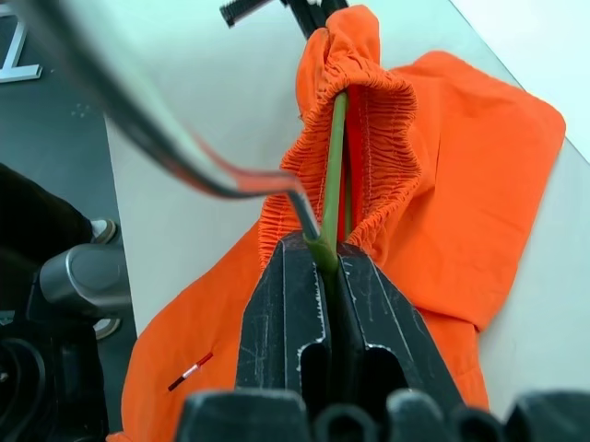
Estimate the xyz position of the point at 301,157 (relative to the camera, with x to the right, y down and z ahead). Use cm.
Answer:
(0.4, -2.0, 11.8)

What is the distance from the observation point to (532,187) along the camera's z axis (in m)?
0.249

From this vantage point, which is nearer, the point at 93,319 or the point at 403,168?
the point at 403,168

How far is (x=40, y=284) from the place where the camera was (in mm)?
410

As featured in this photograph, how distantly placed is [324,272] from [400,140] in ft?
0.221

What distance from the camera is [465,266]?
0.748ft

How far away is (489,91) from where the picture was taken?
0.942 feet

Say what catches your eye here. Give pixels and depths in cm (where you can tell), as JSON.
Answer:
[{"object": "thin olive-green wire hanger", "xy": [333, 156]}, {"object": "gathered waistband", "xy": [369, 130], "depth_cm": 12.1}]

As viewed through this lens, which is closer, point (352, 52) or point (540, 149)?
point (352, 52)

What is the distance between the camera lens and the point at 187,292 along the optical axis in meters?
0.260

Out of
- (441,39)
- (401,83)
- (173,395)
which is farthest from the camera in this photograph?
(441,39)

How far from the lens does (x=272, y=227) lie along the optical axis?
0.123 metres

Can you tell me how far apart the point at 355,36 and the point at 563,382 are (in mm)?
228

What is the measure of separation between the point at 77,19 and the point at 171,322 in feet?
0.763

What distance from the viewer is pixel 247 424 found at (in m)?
0.045

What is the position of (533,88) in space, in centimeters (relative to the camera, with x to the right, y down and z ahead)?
(20.2, -10.9, 29.7)

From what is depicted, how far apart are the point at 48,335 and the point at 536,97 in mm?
528

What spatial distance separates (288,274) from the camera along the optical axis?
0.070 metres
